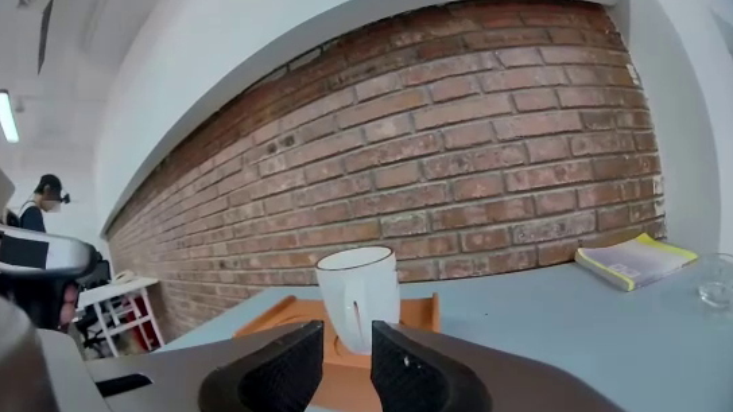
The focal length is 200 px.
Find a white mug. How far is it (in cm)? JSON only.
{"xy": [359, 287], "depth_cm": 15.5}
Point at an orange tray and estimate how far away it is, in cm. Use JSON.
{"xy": [346, 389], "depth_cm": 15.7}
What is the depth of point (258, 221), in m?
0.648
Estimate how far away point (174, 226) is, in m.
0.927
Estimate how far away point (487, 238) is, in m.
0.390
